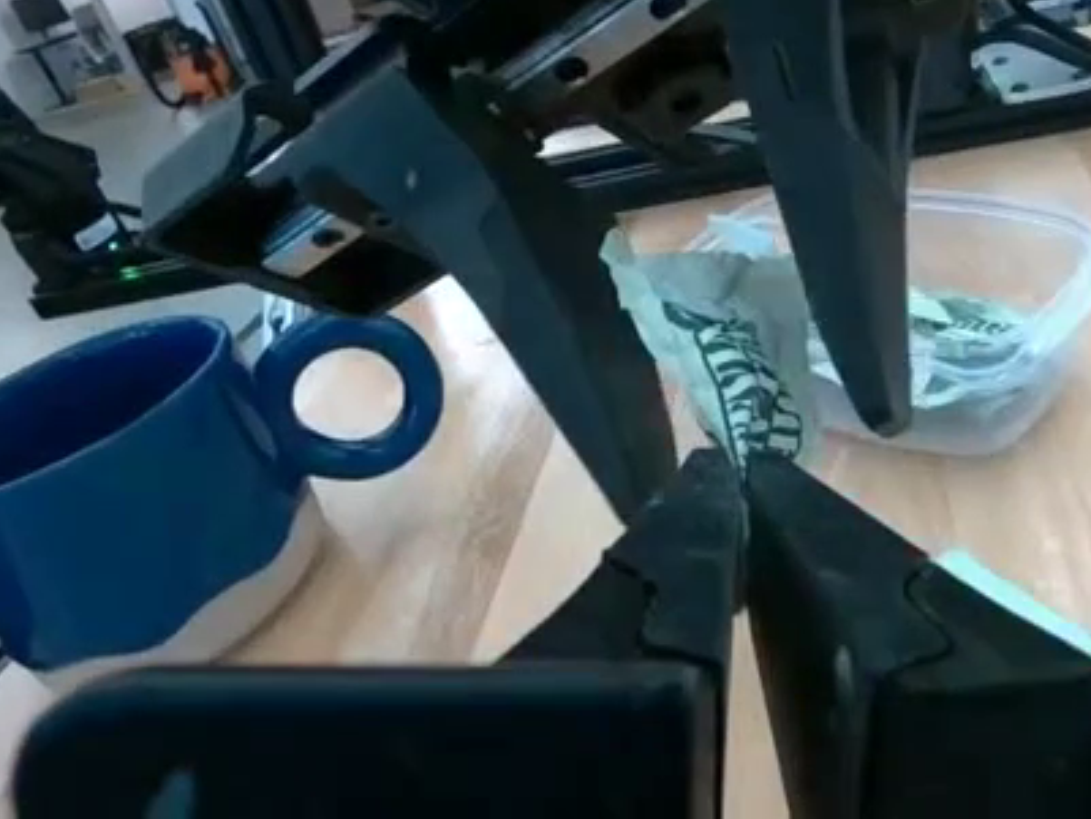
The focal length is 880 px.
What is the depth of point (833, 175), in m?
0.11
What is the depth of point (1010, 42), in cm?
48.5
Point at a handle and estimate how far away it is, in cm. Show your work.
Position in the image: (336, 461)
Endpoints: (259, 397), (442, 397)
Size in the image = 442 - 259 = 183 px
Physical size ≈ 6.0 cm
Distance = focal length * physical size / size in the image = 880 * 6.0 / 183 = 28.9 cm
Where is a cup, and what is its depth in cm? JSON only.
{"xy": [102, 502], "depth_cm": 24.8}
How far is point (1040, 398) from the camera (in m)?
0.28
